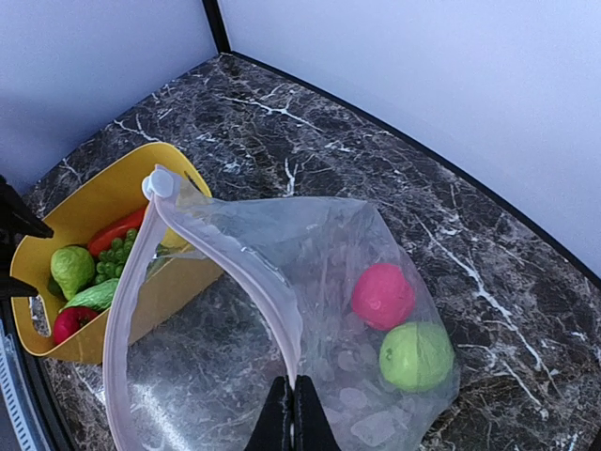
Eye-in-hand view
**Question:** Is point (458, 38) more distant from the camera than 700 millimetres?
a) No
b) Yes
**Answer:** a) No

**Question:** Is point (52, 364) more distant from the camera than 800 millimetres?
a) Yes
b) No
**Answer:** b) No

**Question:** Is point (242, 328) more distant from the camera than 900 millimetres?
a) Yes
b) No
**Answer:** b) No

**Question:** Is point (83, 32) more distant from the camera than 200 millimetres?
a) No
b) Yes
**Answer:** b) Yes

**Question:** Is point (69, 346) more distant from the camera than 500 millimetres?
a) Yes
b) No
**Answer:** b) No

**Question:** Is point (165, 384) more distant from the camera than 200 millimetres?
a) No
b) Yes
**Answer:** b) Yes

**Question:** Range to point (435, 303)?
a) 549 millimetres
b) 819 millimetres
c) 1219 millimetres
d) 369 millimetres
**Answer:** d) 369 millimetres

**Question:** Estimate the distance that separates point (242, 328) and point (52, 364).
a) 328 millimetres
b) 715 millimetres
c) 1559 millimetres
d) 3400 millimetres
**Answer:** a) 328 millimetres

